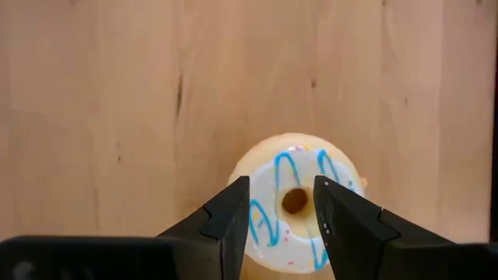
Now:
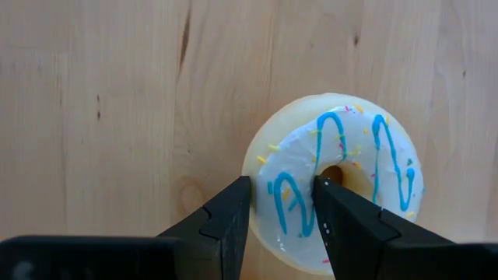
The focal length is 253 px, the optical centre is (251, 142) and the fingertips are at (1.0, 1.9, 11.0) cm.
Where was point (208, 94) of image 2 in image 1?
[199, 134]
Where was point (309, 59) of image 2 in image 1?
[275, 101]
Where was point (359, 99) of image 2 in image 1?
[310, 137]
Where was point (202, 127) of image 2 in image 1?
[196, 160]
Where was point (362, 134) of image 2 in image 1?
[310, 166]
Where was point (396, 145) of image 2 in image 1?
[338, 172]
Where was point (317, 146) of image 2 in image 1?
[276, 179]
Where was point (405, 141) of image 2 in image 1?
[346, 167]
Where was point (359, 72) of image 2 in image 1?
[318, 108]
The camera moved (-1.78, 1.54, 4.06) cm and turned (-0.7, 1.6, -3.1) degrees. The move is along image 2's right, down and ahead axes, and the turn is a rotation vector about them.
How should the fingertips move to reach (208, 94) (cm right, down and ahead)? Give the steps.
In image 1: (199, 134)
Lens distortion: small
With the camera's turn undone = (199, 134) rotated by (0.7, -1.6, 3.1) degrees = (192, 128)
Parallax in y = 128 − 94 = 34 px
Pixels from centre = 128 − 142 = -14 px
Depth = (focal length × move down − pixels from centre × move ahead) ÷ parallax = (253 × 1.54 − (-14) × 4.06) ÷ 34 = (389.62 − (-56.84)) ÷ 34 = 446.46 ÷ 34 = 13.1 cm
Right of the camera = (x − centre x) × depth ÷ focal length = (208 − 251) × 13.1 ÷ 253 = -2.2 cm
Down from the camera = (y − centre y) × depth ÷ focal length = (94 − 142) × 13.1 ÷ 253 = -2.5 cm
From the fingertips = (right, down, depth) − fingertips = (-2.2, -2.5, 13.1) − (1.0, 1.9, 11.0) = (-3.2, -4.4, 2.1) cm
Between the fingers? no
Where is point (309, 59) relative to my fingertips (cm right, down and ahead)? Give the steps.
In image 1: (275, 101)
Lens distortion: small
With the camera's turn undone = (275, 101) rotated by (0.7, -1.6, 3.1) degrees = (270, 99)
Parallax in y = 99 − 59 = 40 px
Pixels from centre = 99 − 142 = -43 px
Depth = (focal length × move down − pixels from centre × move ahead) ÷ parallax = (253 × 1.54 − (-43) × 4.06) ÷ 40 = (389.62 − (-174.58)) ÷ 40 = 564.2 ÷ 40 = 14.1 cm
Right of the camera = (x − centre x) × depth ÷ focal length = (309 − 251) × 14.1 ÷ 253 = 3.2 cm
Down from the camera = (y − centre y) × depth ÷ focal length = (59 − 142) × 14.1 ÷ 253 = -4.6 cm
From the fingertips = (right, down, depth) − fingertips = (3.2, -4.6, 14.1) − (1.0, 1.9, 11.0) = (2.2, -6.5, 3.1) cm
Between the fingers? no
